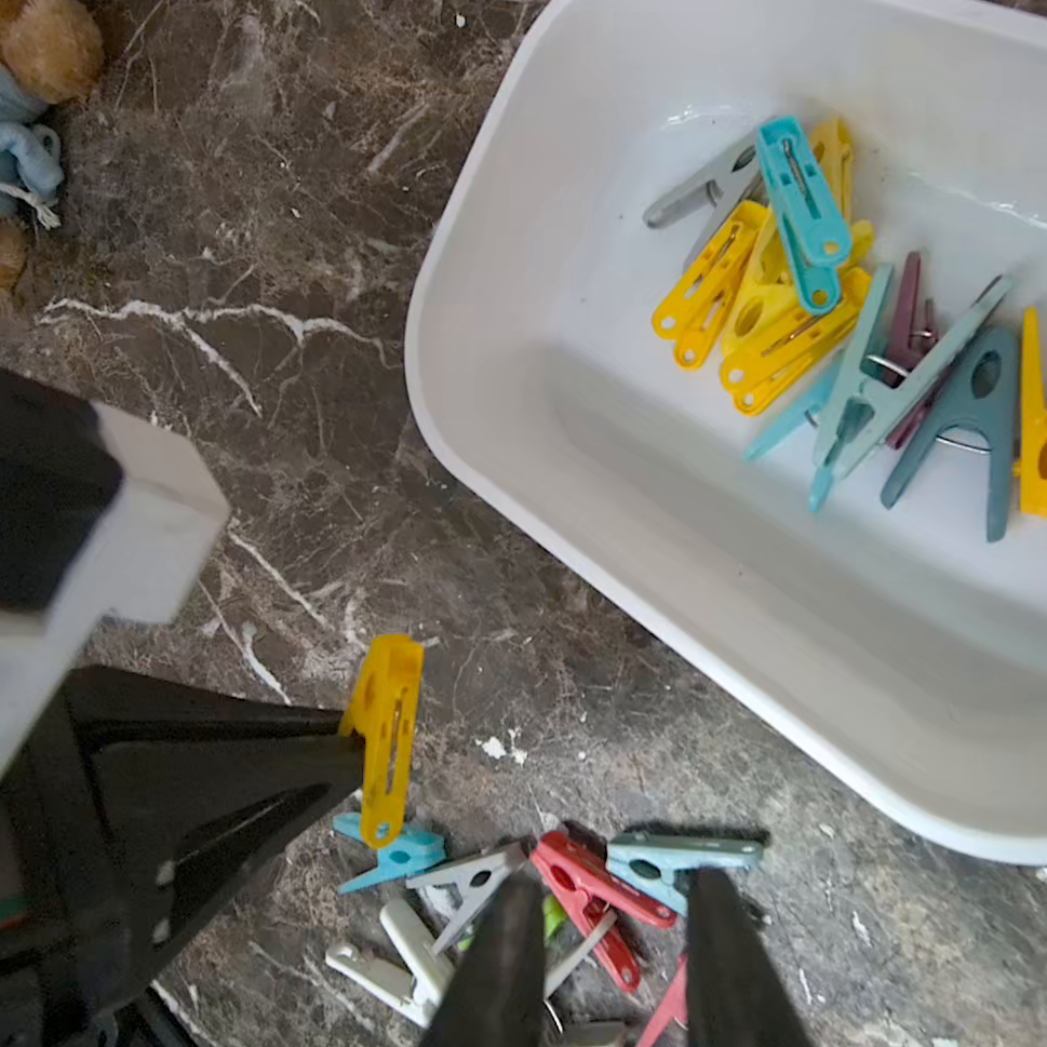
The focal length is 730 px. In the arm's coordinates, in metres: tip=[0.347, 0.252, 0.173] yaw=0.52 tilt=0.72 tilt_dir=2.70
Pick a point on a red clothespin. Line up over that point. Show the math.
Red clothespin: pixel (660, 1019)
Going straight down, the gripper lands at: (837, 717)
Error right in the picture ≈ -0.059 m
Error up in the picture ≈ -0.097 m
Picture right, in the arm's axes = (cos(yaw), sin(yaw)) = (cos(0.52), sin(0.52)) = (0.868, 0.497)
Picture up, in the arm's axes = (-sin(yaw), cos(yaw)) = (-0.497, 0.868)
Move = error right × picture right + error up × picture up = -0.059 × (0.868, 0.497) + (-0.097) × (-0.497, 0.868) = (-0.003, -0.114) m
Target = tip + move = (0.347, 0.252) + (-0.003, -0.114) = (0.344, 0.138) m
Length of the move = √((-0.003)² + (-0.114)²) = 0.114 m
Already lined up (within 0.02 m)? 0.114 ≥ 0.02, so no
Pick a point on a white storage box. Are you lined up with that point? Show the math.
White storage box: pixel (1042, 685)
Going straight down, the gripper lands at: (837, 717)
Error right in the picture ≈ 0.059 m
Error up in the picture ≈ 0.014 m
Picture right, in the arm's axes = (cos(yaw), sin(yaw)) = (cos(0.52), sin(0.52)) = (0.868, 0.497)
Picture up, in the arm's axes = (-sin(yaw), cos(yaw)) = (-0.497, 0.868)
Move = error right × picture right + error up × picture up = 0.059 × (0.868, 0.497) + 0.014 × (-0.497, 0.868) = (0.044, 0.041) m
Target = tip + move = (0.347, 0.252) + (0.044, 0.041) = (0.391, 0.293) m
Length of the move = √(0.044² + 0.041²) = 0.060 m
Lined up (within 0.02 m)? 0.060 ≥ 0.02, so no
